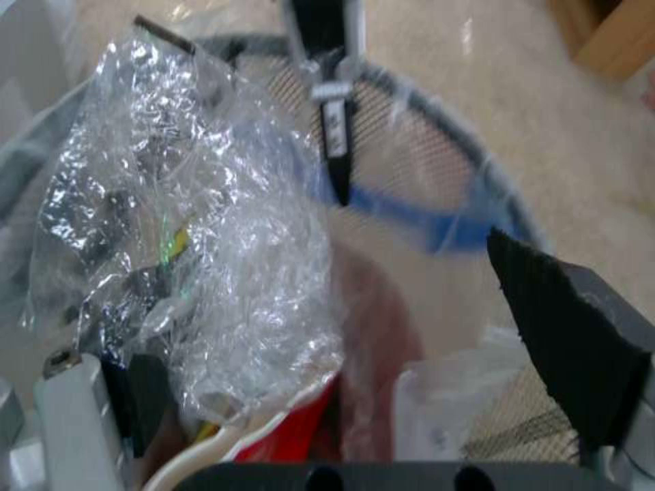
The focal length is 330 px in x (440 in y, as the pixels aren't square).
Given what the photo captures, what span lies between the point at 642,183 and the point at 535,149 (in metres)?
0.484

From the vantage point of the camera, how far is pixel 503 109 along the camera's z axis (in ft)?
2.892

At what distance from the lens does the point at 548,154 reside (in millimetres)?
891

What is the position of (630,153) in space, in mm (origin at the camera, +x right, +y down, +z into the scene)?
(1006, -236, 1087)

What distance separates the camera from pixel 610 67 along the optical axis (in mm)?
1177

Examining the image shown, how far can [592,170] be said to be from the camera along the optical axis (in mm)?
957

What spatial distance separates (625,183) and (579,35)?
0.421 meters

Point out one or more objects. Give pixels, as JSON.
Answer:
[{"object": "bin", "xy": [423, 157]}, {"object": "red-white paper bowl", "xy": [273, 437]}]

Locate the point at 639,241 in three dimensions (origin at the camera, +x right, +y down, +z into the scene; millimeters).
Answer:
(884, -15, 926)

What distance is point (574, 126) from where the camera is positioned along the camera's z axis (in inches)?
39.34

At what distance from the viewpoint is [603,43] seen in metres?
1.108

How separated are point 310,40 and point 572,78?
129.4 centimetres

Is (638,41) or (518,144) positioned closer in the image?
(518,144)

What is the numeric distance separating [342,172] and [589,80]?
1366mm

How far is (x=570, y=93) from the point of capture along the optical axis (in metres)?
1.065

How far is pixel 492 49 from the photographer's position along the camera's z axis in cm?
96.6

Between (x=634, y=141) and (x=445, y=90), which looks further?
(x=634, y=141)
